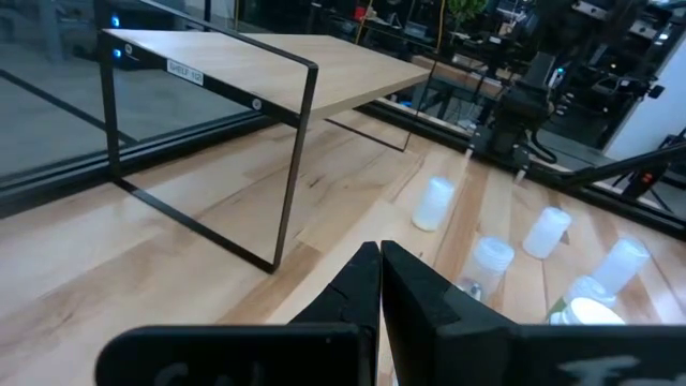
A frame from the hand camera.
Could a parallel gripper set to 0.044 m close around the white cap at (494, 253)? yes
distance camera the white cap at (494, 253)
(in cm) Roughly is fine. Estimated at 32 cm.
